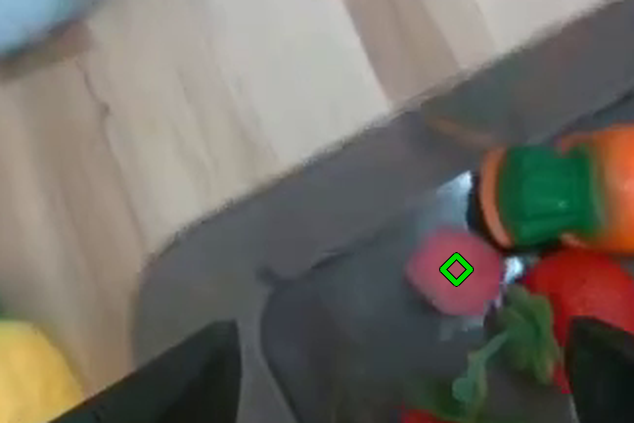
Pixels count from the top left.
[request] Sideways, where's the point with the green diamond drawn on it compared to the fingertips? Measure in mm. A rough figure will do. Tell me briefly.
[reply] 23 mm right, roughly.
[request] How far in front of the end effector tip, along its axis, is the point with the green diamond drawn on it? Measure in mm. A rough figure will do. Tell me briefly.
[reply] About 83 mm along the axis.
